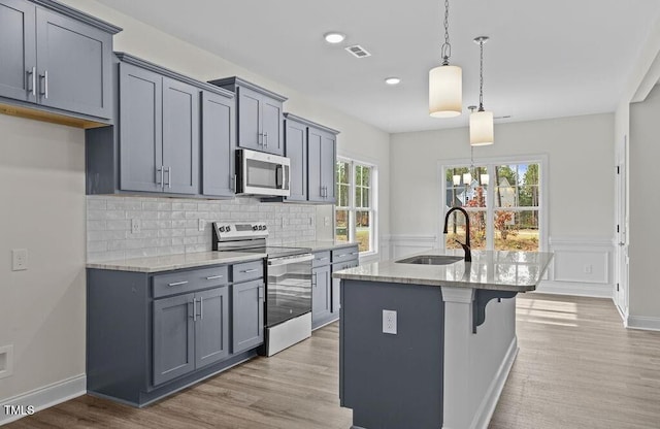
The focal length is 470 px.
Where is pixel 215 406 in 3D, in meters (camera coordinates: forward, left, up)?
(2.94, 0.72, -1.21)

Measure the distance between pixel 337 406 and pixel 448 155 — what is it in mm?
5665

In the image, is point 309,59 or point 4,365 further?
point 309,59

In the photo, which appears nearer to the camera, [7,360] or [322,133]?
[7,360]

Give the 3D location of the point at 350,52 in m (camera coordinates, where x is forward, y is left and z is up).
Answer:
(4.20, -0.18, 1.46)

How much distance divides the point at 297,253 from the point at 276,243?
0.79 metres

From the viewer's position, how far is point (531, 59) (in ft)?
14.5

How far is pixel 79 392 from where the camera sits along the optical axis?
10.2ft

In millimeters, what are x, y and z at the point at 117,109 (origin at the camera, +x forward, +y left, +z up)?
(3008, 1368, 672)

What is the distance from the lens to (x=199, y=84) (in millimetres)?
3643

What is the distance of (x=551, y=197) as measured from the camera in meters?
7.06

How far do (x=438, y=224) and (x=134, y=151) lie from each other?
5729 mm

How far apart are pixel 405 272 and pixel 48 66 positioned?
2.27m

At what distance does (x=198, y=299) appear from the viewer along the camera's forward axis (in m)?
3.26

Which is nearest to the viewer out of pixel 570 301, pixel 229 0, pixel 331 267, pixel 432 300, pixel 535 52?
pixel 432 300

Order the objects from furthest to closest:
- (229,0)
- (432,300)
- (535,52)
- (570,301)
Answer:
1. (570,301)
2. (535,52)
3. (229,0)
4. (432,300)

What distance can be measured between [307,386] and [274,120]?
8.21 ft

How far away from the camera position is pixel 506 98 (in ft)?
19.3

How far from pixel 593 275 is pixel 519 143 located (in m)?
2.22

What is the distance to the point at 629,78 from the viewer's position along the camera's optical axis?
16.1ft

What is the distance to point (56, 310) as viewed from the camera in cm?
300

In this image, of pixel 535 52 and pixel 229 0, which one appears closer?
pixel 229 0

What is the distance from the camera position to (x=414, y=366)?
2.43 meters
